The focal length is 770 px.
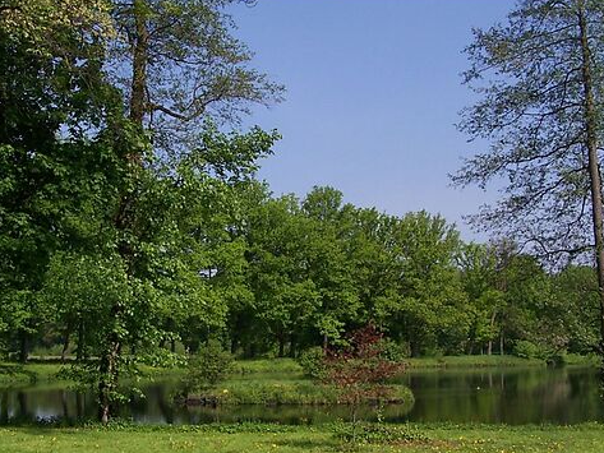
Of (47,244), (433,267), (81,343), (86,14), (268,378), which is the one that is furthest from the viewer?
(433,267)

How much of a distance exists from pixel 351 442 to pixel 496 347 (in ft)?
203

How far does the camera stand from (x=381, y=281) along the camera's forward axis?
55.7 meters

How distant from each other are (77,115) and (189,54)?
3702 mm

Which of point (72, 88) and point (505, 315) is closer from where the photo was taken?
point (72, 88)

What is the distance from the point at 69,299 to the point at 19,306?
9.53 m

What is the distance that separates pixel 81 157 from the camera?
47.7 feet

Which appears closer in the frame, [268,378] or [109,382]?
[109,382]

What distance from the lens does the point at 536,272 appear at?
18813 millimetres

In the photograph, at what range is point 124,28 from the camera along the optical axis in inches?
649

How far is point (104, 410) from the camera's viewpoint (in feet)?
54.1

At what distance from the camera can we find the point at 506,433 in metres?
14.1

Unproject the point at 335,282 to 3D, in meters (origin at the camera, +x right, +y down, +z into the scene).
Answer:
(2.17, 3.70, 51.03)

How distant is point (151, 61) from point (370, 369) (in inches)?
364

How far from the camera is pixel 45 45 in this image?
12947 millimetres

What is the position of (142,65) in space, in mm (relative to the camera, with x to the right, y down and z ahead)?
(-3611, -3641, 17293)

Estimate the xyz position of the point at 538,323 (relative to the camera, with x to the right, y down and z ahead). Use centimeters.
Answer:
(576, 237, 1917)

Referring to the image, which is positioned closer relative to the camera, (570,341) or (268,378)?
(570,341)

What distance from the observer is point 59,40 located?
12.8m

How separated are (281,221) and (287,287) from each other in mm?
4994

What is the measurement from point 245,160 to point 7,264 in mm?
5192

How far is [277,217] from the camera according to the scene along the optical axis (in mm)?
51263

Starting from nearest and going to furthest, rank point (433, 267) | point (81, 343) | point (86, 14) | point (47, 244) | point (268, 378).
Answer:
point (86, 14) < point (47, 244) < point (81, 343) < point (268, 378) < point (433, 267)
